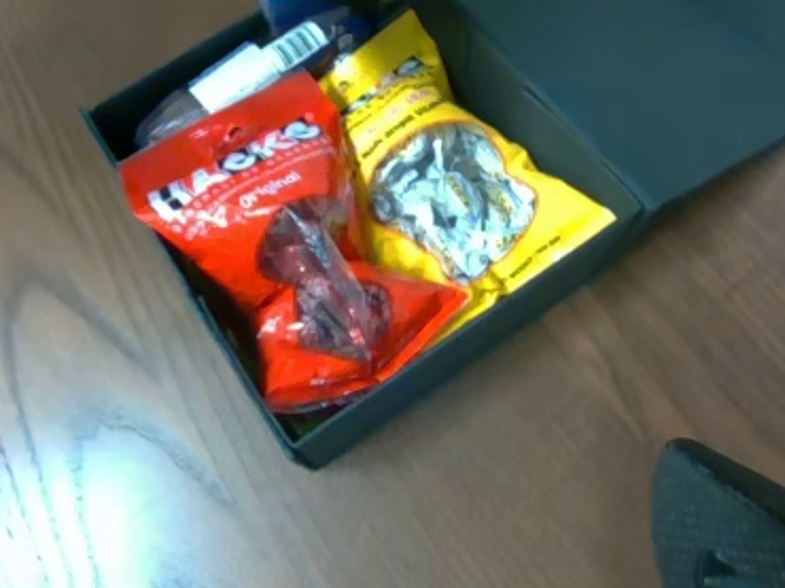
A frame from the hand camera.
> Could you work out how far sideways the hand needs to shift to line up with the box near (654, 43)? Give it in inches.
Around 7.4 inches to the right.
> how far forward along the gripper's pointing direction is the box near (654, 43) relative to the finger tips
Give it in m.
I'd say 0.313 metres.
